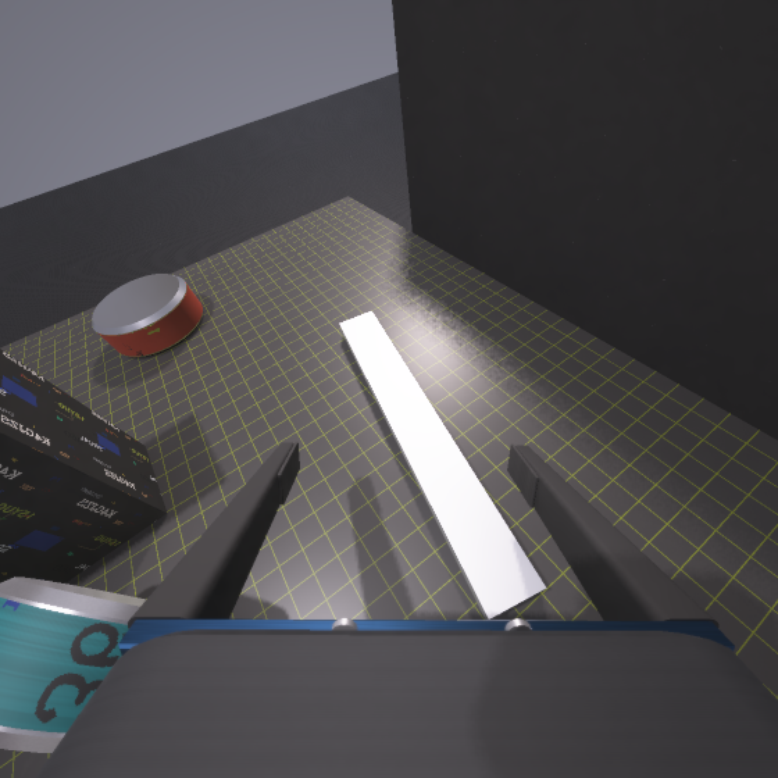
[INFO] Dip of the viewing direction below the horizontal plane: 51°
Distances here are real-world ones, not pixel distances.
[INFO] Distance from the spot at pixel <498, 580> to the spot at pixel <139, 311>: 33.4 cm
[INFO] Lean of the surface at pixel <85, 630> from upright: 57°
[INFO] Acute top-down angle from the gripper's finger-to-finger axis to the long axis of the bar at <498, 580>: 67°
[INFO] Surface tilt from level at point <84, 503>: 90°
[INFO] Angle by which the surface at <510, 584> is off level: 0°
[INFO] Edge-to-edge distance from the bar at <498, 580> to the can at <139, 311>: 14.6 cm
